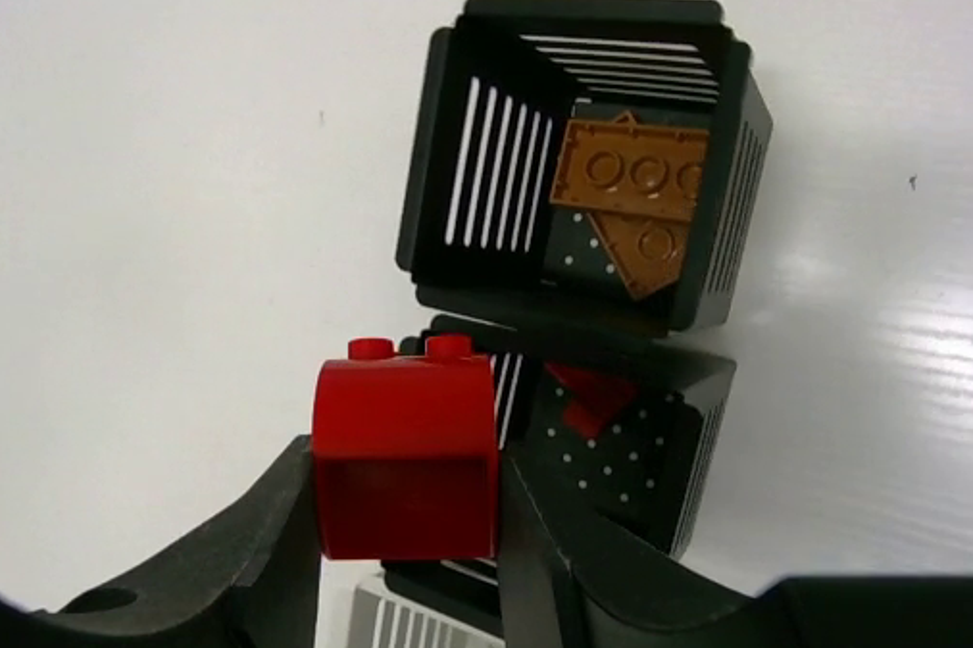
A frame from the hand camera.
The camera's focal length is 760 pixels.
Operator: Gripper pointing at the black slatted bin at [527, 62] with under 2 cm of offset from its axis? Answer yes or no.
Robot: no
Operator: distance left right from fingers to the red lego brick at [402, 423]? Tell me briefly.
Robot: 0.1 cm to the left or so.
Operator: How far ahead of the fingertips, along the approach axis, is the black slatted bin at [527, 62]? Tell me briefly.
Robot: 14.2 cm forward.
